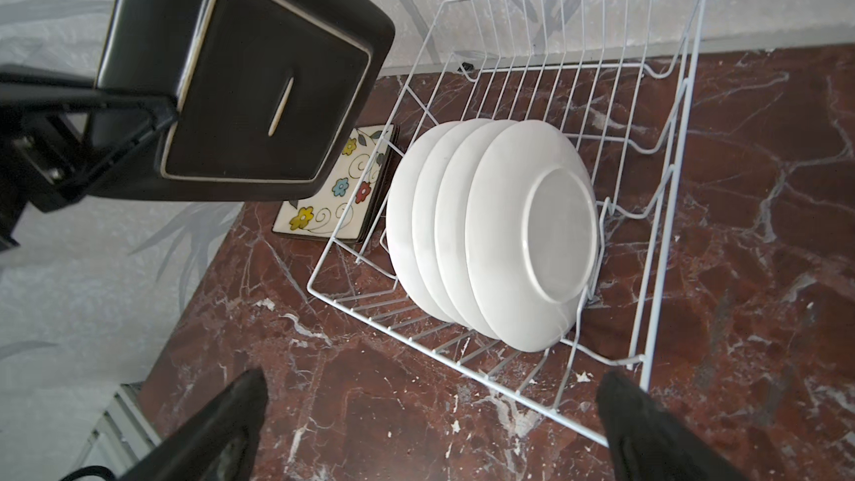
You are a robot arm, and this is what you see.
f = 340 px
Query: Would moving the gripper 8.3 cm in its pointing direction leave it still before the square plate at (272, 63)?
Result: Yes.
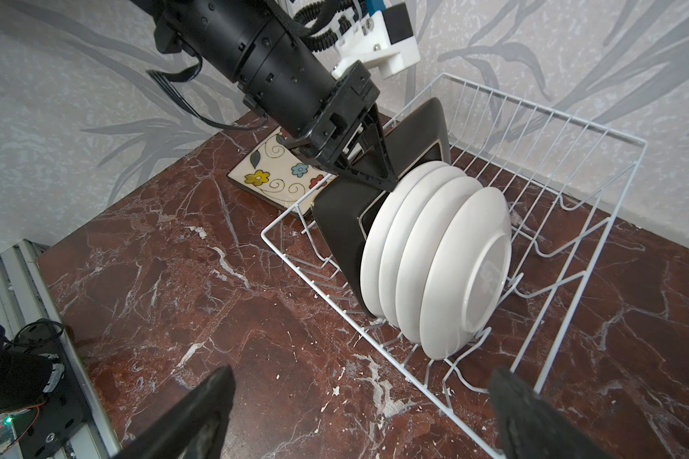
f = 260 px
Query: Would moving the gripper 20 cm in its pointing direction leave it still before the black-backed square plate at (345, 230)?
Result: No.
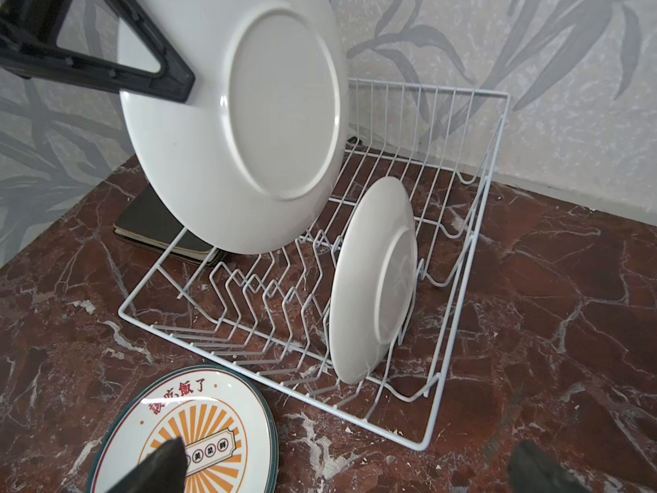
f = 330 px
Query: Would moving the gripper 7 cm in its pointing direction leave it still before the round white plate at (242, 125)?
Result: Yes.
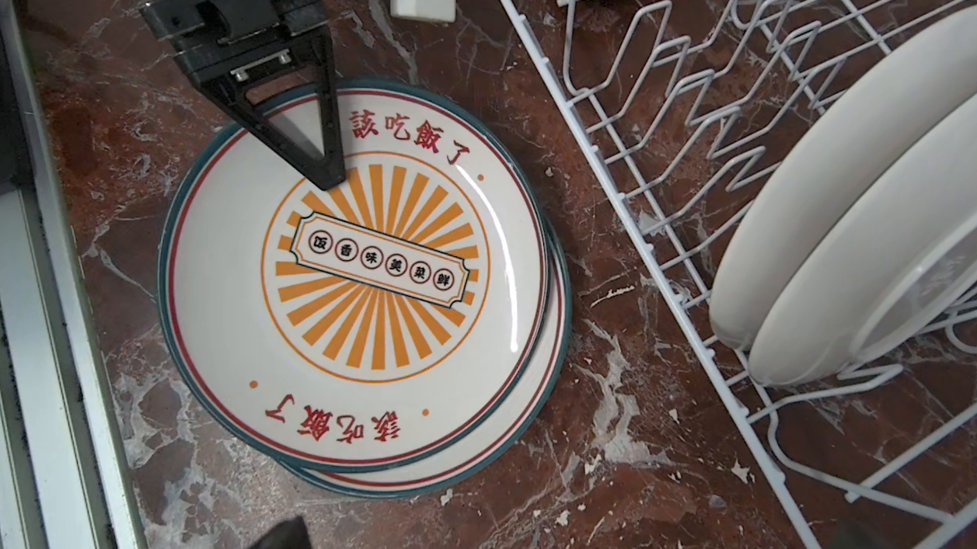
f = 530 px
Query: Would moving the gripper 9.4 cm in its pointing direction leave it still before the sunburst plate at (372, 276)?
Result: Yes.
